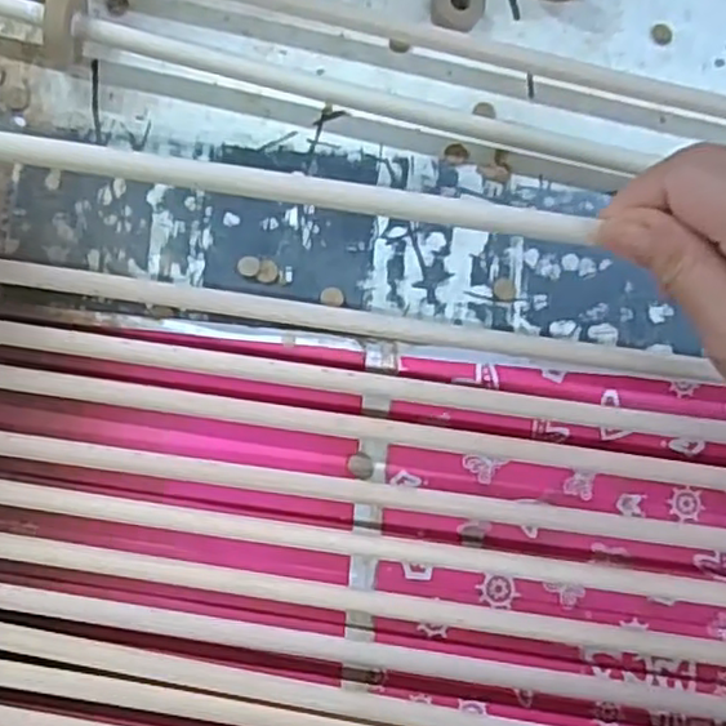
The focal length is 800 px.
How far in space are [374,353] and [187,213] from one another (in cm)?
10.6

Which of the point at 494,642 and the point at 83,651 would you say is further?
the point at 494,642

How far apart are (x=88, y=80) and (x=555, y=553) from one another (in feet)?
0.989

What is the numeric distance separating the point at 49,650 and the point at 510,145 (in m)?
0.303

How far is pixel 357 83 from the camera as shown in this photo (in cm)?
38.6

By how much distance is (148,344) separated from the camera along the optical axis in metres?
0.338

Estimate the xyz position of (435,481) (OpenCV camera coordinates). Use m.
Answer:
(0.032, 0.053, 0.359)

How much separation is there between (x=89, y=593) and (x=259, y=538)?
0.244ft

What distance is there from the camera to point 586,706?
350 mm

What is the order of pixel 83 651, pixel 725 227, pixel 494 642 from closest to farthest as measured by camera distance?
pixel 725 227 → pixel 83 651 → pixel 494 642

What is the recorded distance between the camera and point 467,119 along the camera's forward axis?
38.9cm

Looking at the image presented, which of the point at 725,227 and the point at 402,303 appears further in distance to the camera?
the point at 402,303

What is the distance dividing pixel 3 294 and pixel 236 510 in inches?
5.51

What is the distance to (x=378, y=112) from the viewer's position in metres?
0.385

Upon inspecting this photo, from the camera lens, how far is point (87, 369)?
0.338 metres

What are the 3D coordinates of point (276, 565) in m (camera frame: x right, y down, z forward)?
(-0.037, 0.088, 0.343)

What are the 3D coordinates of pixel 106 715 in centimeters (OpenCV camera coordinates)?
(-10.4, 14.3, 31.5)

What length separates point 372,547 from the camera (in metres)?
0.349

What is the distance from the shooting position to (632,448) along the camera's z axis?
0.374 metres

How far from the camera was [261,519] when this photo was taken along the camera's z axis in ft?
1.130

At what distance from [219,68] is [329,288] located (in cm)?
11.7

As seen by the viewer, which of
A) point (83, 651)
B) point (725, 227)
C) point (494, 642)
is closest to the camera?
point (725, 227)
